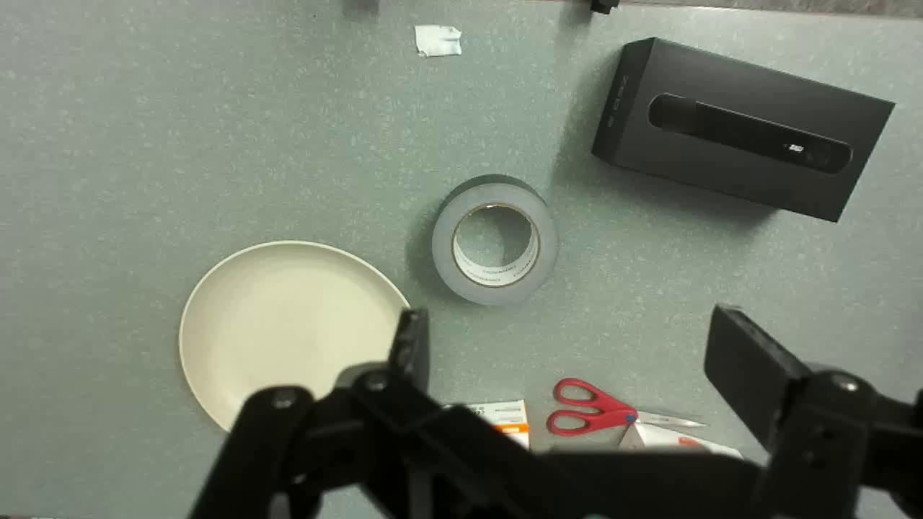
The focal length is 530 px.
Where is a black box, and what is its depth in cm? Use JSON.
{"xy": [743, 130], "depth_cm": 41.5}
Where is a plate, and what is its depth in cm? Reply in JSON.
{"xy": [288, 324], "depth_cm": 55.9}
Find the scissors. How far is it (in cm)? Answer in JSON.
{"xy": [598, 414], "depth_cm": 59.5}
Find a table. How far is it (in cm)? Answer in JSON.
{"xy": [129, 130], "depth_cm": 50.0}
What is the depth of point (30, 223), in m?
0.529
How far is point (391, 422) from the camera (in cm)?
10.2
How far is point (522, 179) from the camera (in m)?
0.510
